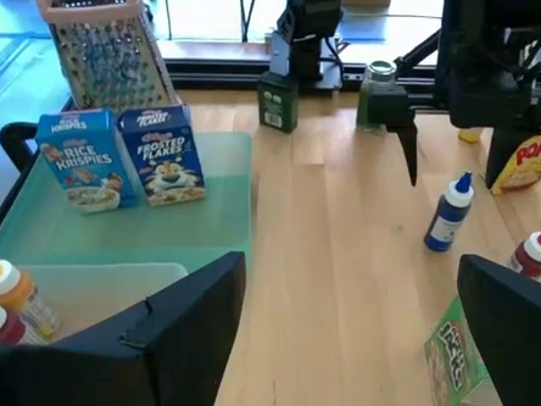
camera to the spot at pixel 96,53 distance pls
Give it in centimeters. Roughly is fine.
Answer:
53cm
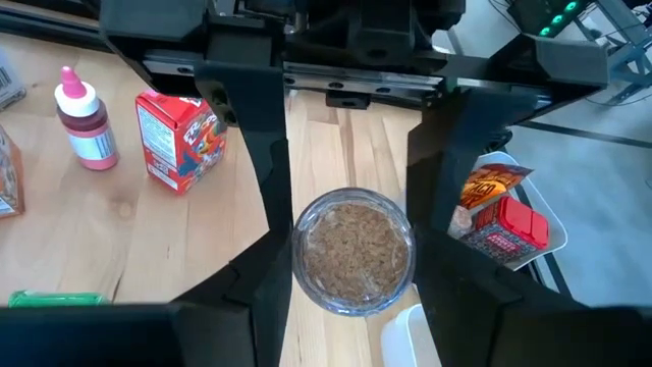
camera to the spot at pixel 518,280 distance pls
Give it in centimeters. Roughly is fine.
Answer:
7cm
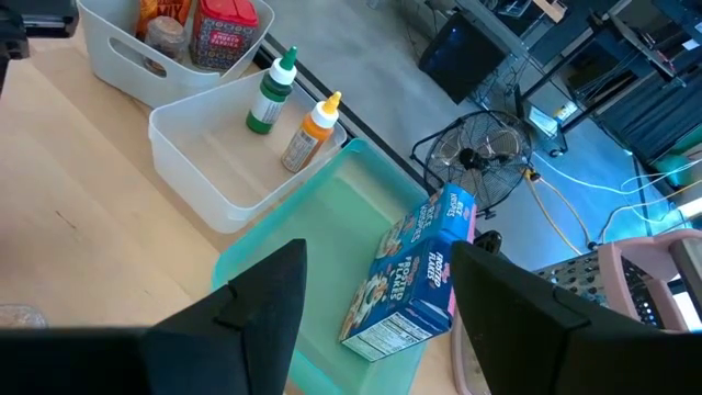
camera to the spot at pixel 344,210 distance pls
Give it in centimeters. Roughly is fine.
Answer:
45cm
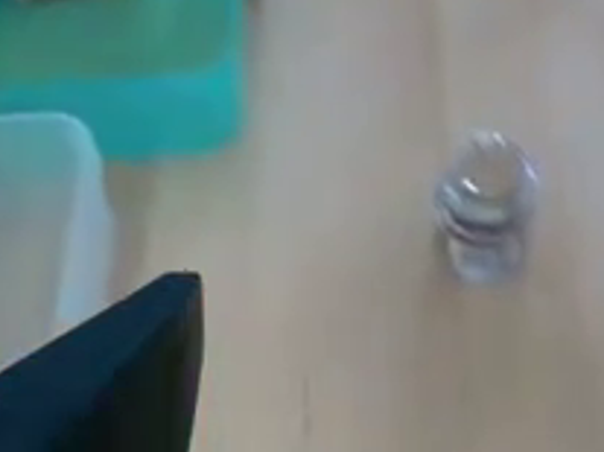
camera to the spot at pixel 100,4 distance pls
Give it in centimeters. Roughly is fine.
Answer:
51cm
